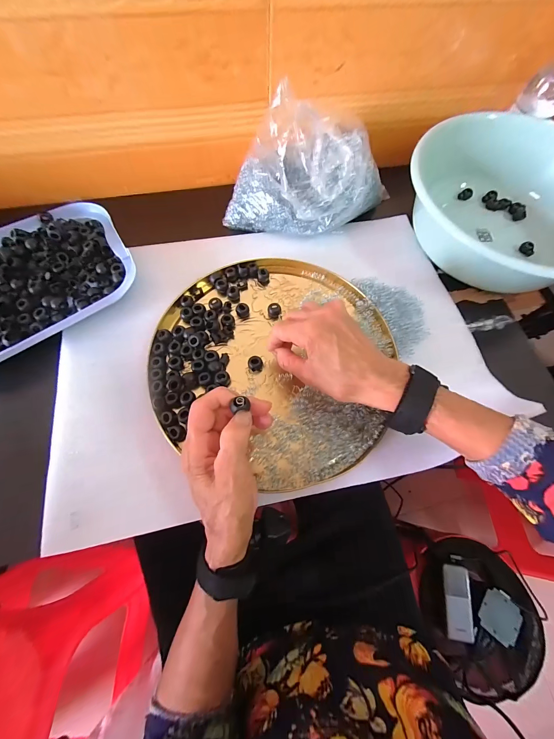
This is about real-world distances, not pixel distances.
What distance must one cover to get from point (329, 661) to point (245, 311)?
38.7 centimetres

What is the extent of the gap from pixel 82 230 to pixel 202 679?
509 millimetres

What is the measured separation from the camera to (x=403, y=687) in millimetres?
220

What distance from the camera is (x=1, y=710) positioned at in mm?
382

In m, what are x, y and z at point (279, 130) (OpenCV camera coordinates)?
(0.002, -0.263, 0.307)

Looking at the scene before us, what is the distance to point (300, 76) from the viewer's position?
352 mm

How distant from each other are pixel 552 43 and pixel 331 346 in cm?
55.6

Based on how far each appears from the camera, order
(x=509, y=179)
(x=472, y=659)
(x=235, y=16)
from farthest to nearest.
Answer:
(x=472, y=659), (x=509, y=179), (x=235, y=16)

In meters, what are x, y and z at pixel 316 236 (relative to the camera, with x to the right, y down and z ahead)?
(0.062, -0.205, 0.433)

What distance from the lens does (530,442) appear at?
0.21 meters

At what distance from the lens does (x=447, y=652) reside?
0.51 meters

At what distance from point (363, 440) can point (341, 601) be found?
0.24 m

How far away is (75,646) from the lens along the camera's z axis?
46.4 cm

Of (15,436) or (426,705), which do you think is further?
(15,436)

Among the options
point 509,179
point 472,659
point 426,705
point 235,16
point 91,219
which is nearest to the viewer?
point 426,705

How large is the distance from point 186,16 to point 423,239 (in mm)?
383

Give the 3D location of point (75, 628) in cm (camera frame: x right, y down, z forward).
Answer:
(-34.3, 44.2, 47.6)

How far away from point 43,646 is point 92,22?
0.81 m

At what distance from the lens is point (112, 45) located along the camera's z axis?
29.6 cm

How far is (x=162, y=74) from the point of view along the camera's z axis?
1.079 ft

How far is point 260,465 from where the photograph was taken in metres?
0.30

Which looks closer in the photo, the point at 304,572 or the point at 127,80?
the point at 127,80

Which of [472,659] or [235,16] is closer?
[235,16]
